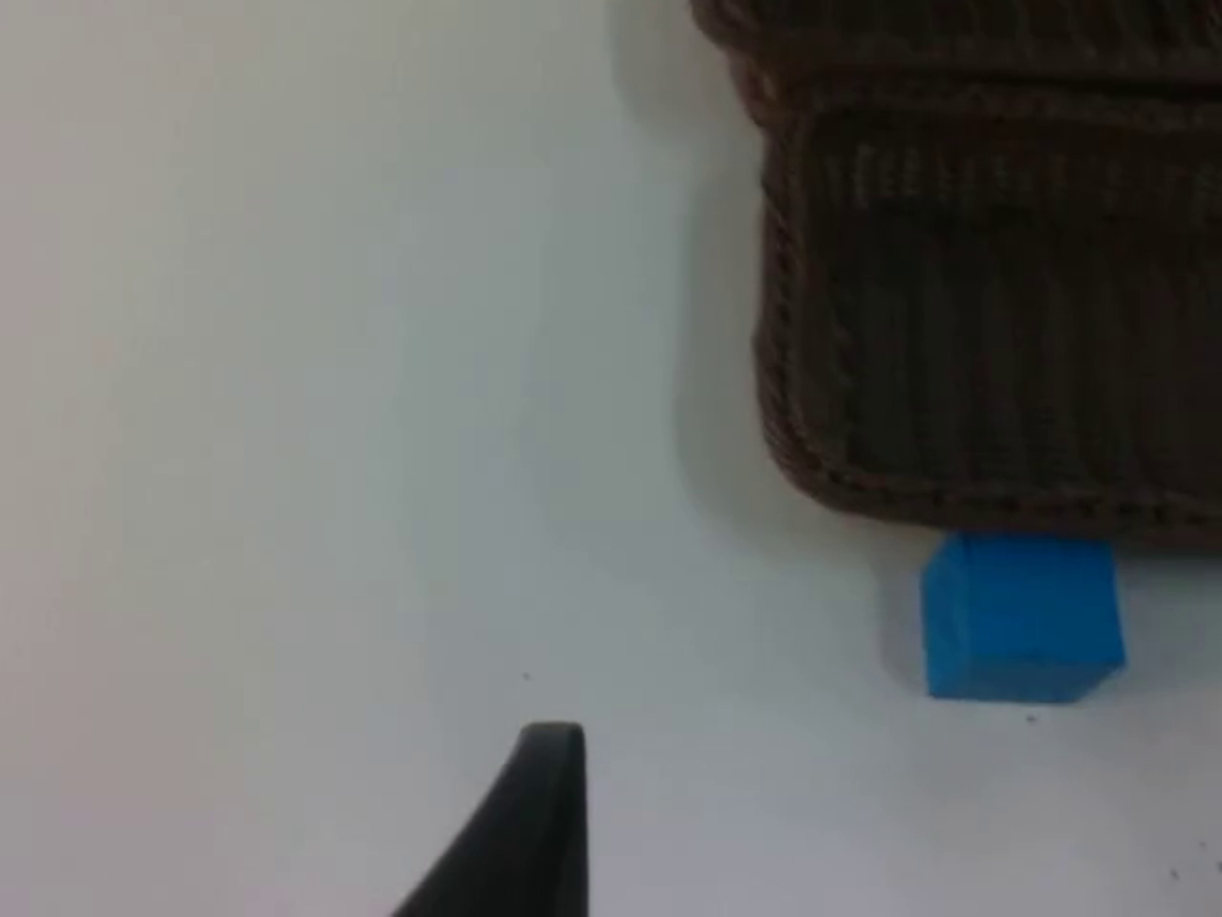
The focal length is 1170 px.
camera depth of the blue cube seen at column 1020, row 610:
37.6 centimeters
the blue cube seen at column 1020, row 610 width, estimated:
6.4 centimeters
